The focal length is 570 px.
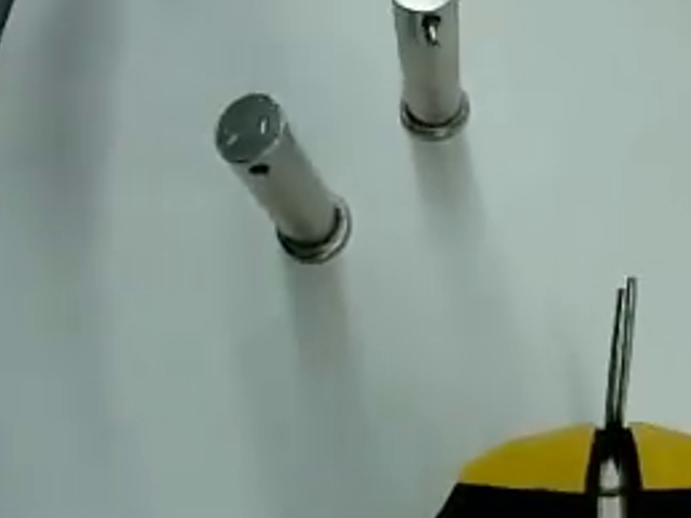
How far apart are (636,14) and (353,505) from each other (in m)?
0.222

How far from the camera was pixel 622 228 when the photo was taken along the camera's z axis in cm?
17.5

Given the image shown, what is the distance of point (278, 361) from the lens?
18.7 cm

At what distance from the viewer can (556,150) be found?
0.189 meters

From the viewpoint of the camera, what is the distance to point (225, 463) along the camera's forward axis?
0.592 ft

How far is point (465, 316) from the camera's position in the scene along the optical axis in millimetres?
178

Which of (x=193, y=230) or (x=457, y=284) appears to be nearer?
(x=457, y=284)

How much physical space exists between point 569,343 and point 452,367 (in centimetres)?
3.8

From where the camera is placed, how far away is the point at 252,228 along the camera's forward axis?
204 mm

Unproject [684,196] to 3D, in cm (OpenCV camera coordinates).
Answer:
(11.9, -2.1, 17.3)

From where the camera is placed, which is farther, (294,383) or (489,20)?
(489,20)

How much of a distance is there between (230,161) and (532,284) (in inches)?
4.04

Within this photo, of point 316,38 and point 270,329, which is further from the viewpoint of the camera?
point 316,38

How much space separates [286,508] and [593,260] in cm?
13.2

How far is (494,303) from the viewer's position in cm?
17.7

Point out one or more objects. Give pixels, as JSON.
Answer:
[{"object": "cotter pin", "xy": [620, 356]}]

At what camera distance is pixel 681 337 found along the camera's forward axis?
15.9 cm

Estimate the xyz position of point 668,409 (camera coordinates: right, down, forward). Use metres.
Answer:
(0.097, 0.051, 0.153)
